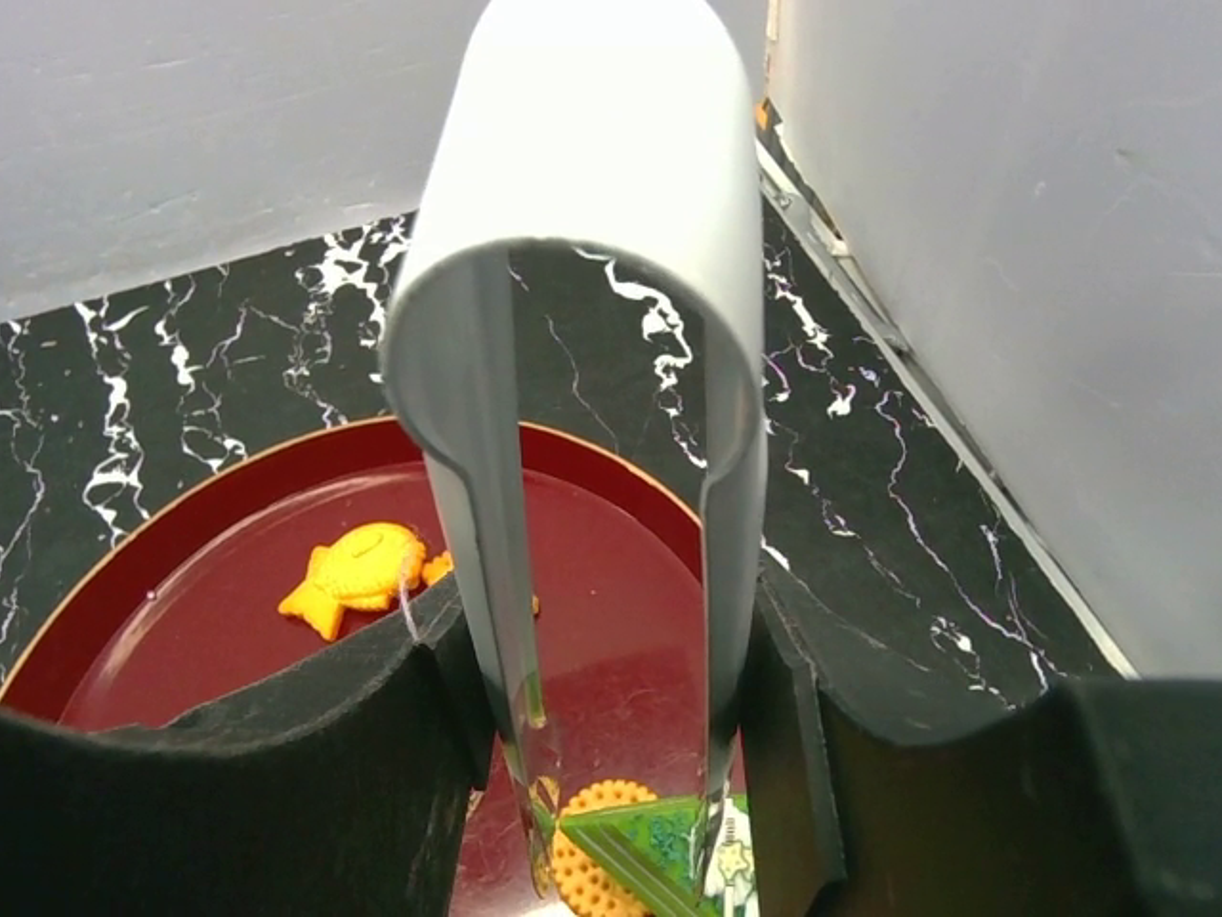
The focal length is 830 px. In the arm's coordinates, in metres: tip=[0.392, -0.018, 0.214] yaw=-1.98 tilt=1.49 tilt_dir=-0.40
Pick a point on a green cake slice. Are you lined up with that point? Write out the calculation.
Green cake slice: pixel (652, 854)
Spot straight below the gripper: (618, 564)
Error right in the picture ≈ 0.003 m
Error up in the picture ≈ -0.019 m
Picture right, in the arm's axes = (cos(yaw), sin(yaw)) = (cos(-1.98), sin(-1.98)) = (-0.398, -0.917)
Picture up, in the arm's axes = (-sin(yaw), cos(yaw)) = (0.917, -0.398)
Move = error right × picture right + error up × picture up = 0.003 × (-0.398, -0.917) + (-0.019) × (0.917, -0.398) = (-0.019, 0.005) m
Target = tip + move = (0.392, -0.018) + (-0.019, 0.005) = (0.373, -0.013) m
Distance to move = √((-0.019)² + 0.005²) = 0.01965 m
Lined up (within 0.02 m)? 0.01965 < 0.02, so yes
